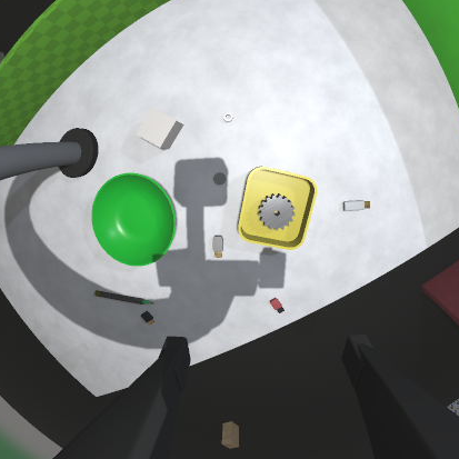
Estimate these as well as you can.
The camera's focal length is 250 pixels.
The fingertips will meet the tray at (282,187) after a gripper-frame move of 0.045 m to the right, 0.043 m up and 0.310 m forward.
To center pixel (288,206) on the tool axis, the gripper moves 0.052 m to the right and 0.016 m up.
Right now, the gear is 0.290 m from the gripper tips.
